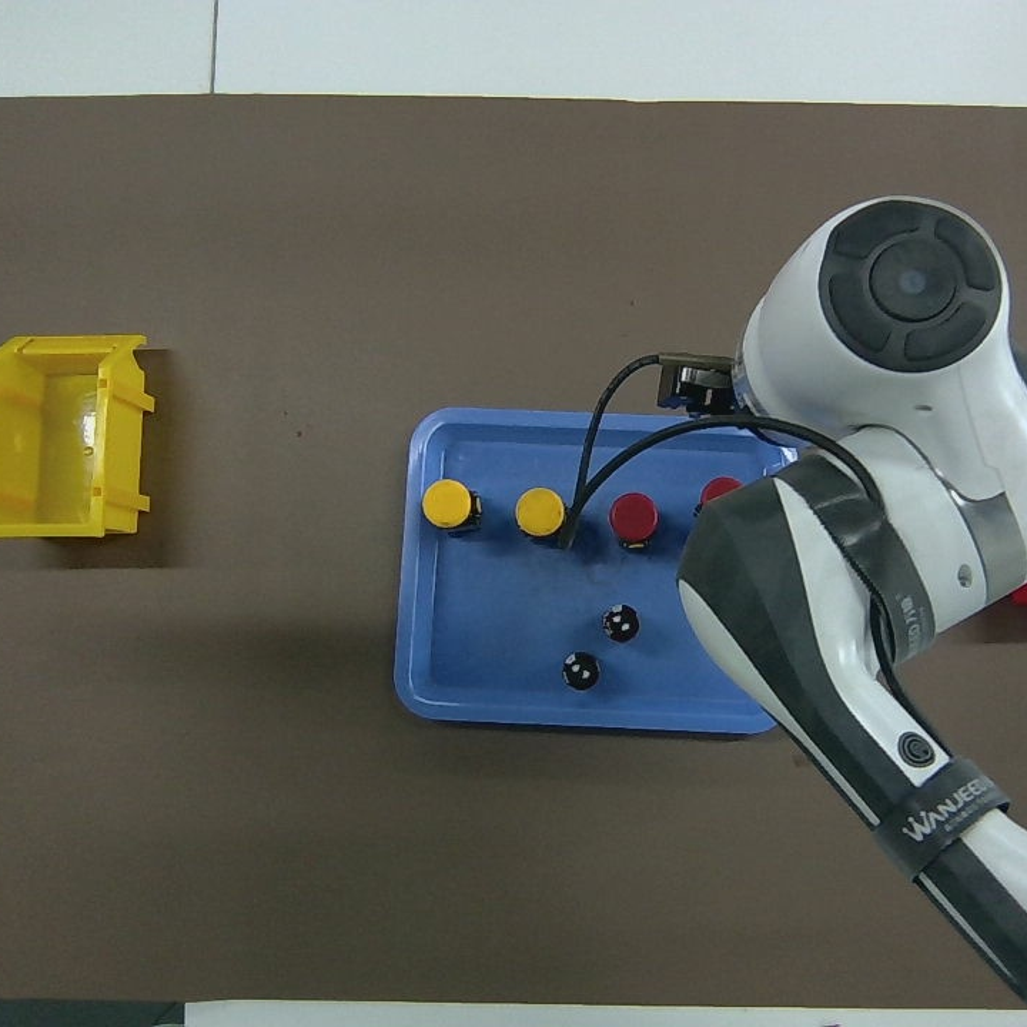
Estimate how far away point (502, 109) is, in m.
0.891
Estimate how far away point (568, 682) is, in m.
0.799
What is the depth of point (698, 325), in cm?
88.0
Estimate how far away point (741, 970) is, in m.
0.814
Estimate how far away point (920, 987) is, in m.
0.813
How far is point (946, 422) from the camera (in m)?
0.383
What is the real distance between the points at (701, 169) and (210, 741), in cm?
66.5
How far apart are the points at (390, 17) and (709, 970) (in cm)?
89.9
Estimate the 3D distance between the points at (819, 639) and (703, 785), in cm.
47.6
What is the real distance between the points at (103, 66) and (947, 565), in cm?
91.3
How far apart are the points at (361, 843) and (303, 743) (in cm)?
9.8
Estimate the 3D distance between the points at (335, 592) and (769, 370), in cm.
53.1
